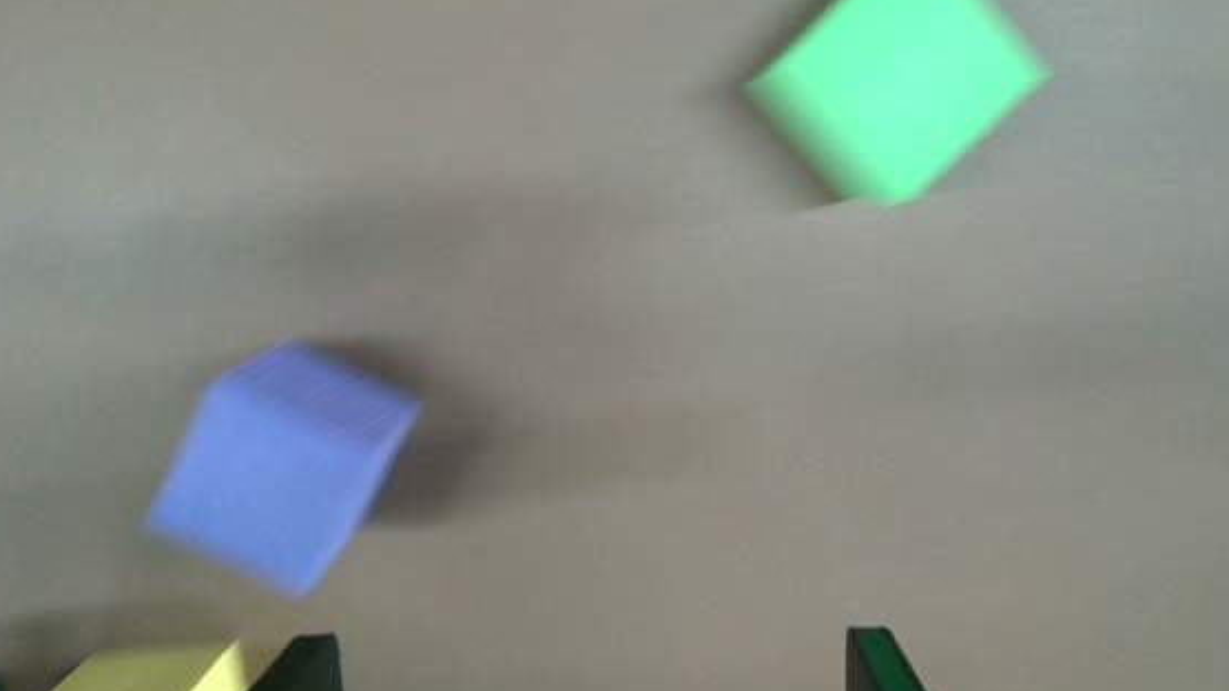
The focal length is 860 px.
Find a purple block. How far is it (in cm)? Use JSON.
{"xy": [295, 435], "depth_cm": 29.2}
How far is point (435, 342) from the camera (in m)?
0.349
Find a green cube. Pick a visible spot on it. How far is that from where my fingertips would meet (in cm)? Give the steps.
Where the fingertips would meet: pixel (595, 645), depth: about 16.4 cm
Green cube: pixel (915, 63), depth: about 27.3 cm
Ahead = object depth - fingertip depth = 27.3 - 16.4 = 10.9 cm
Right of the fingertips: about 9.5 cm
Down from the fingertips: about -14.6 cm
Total distance = sqrt(ahead^2 + right^2 + down^2) = sqrt(10.9^2 + 9.5^2 + (-14.6)^2) = 20.5 cm
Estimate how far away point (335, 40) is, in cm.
32.6
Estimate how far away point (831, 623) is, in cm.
37.6
